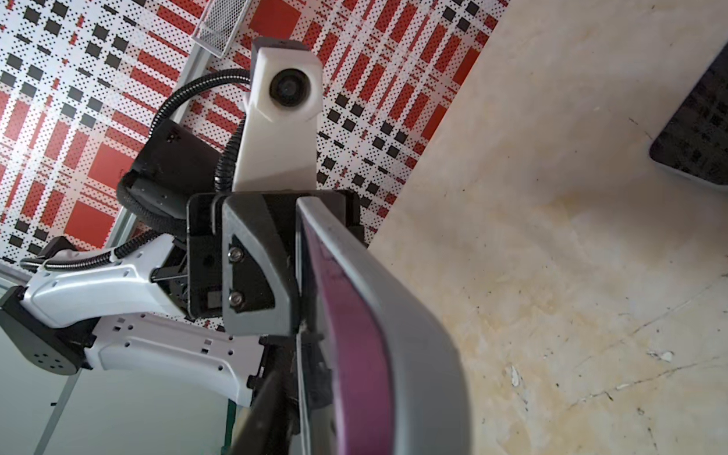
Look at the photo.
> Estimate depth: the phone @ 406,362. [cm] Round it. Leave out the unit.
6
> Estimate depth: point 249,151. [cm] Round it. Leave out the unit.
20
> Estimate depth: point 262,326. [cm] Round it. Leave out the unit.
18
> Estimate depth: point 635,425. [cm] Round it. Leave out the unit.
27
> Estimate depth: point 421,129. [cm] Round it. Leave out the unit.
76
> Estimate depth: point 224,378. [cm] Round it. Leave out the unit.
47
